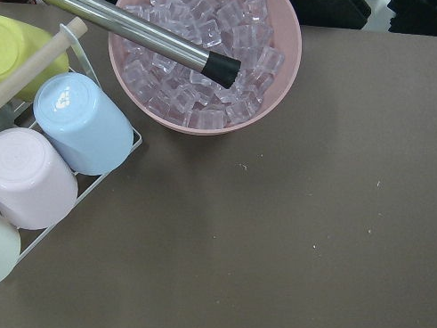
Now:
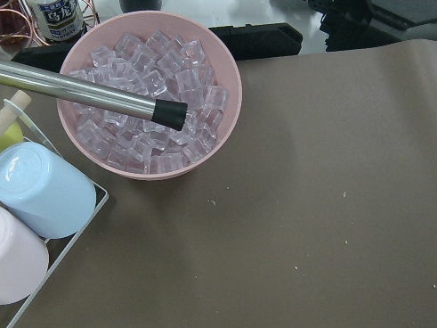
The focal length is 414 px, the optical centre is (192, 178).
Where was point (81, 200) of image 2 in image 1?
[118, 142]
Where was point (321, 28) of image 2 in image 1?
[389, 5]
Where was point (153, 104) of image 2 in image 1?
[206, 56]
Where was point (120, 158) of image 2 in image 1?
[161, 105]
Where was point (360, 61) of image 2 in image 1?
[425, 48]
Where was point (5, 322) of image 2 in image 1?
[25, 245]
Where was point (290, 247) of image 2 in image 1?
[312, 225]
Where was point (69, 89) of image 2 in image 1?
[123, 24]
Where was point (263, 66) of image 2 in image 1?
[323, 35]
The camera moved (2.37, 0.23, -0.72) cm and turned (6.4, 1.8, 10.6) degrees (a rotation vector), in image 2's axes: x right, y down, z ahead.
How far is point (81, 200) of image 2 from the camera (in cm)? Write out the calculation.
Match in image 1: (118, 142)
Lens distortion: small
Corrected for the turn = (118, 142) rotated by (-6.4, -1.8, -10.6) degrees = (104, 203)
Parallax in x = 104 - 81 = 23 px
Pixels from centre = 104 - 192 = -88 px
Depth = (focal length · move right - pixels from centre · move ahead) / parallax = (414 · 2.37 - (-88) · (-0.72)) / 23 = (981.18 - 63.36) / 23 = 917.82 / 23 = 39.9 cm
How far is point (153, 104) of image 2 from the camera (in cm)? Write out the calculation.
Match in image 1: (206, 56)
Lens distortion: small
Corrected for the turn = (206, 56) rotated by (-6.4, -1.8, -10.6) degrees = (175, 105)
Parallax in x = 175 - 153 = 22 px
Pixels from centre = 175 - 192 = -17 px
Depth = (focal length · move right - pixels from centre · move ahead) / parallax = (414 · 2.37 - (-17) · (-0.72)) / 22 = (981.18 - 12.24) / 22 = 968.94 / 22 = 44.0 cm
